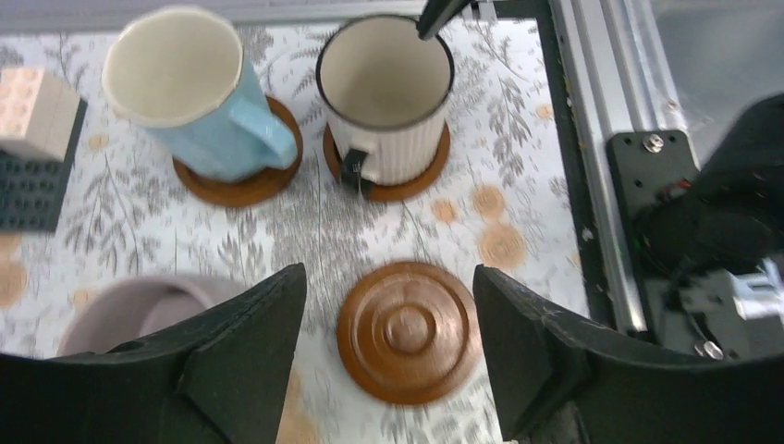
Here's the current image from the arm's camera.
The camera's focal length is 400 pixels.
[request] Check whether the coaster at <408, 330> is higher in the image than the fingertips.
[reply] No.
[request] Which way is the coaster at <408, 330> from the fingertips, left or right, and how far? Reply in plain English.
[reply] 0.5 inches to the right to line up with the coaster at <408, 330>.
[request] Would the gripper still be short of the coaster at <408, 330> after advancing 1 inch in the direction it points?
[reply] Yes
